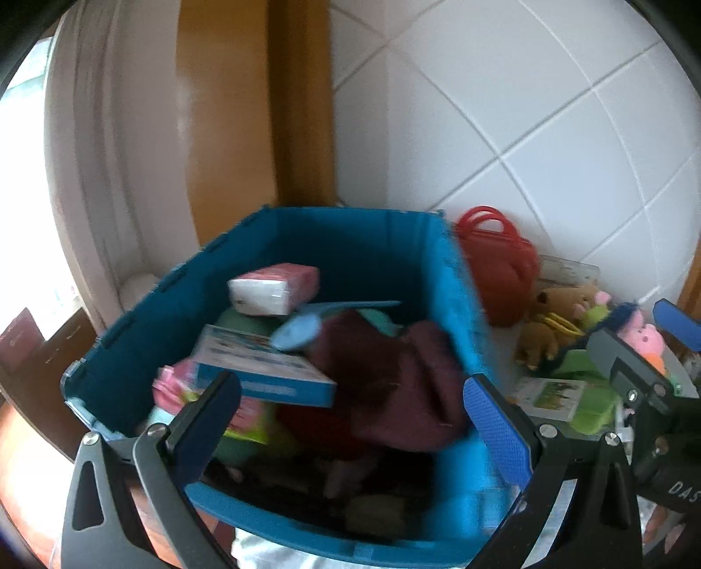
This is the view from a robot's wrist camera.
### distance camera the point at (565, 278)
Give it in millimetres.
638

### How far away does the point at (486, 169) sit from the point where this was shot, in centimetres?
57.0

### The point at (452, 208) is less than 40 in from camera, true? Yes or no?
yes

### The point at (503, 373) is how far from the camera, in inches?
20.5

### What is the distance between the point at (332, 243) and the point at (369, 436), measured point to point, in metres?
0.482

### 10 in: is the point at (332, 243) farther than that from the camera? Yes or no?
yes

